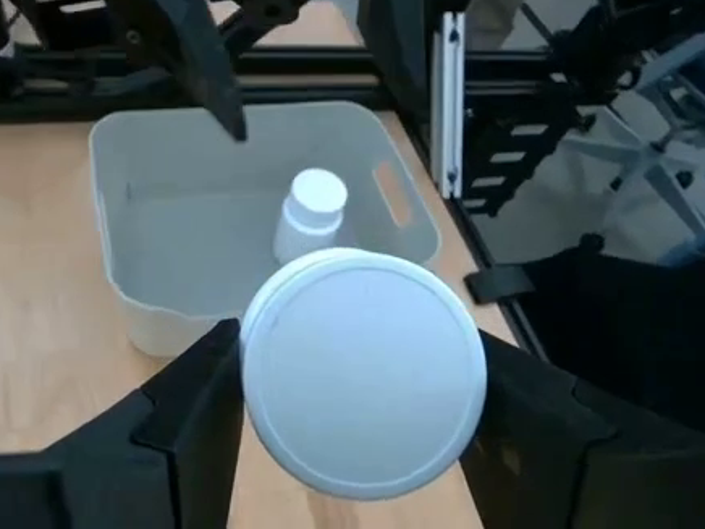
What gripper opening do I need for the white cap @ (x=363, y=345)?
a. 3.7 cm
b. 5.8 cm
a.
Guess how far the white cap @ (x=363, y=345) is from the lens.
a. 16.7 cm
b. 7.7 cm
b.
